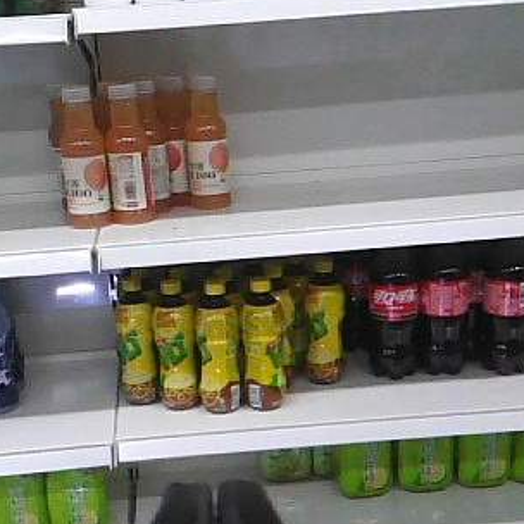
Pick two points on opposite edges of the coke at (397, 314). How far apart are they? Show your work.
Physical size ≈ 7.5 cm
Endpoints: (369, 314), (417, 314)
Size in the image = 417 - 369 = 48 px
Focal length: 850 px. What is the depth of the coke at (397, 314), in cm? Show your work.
Distance from the camera = focal length * physical size / size in the image = 850 * 7.5 / 48 = 132.8 cm
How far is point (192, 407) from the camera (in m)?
1.34
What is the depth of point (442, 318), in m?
1.35
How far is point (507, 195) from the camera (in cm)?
125.6
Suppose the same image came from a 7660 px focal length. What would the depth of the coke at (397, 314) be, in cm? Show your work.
Distance from the camera = focal length * physical size / size in the image = 7660 * 7.5 / 48 = 1196.9 cm
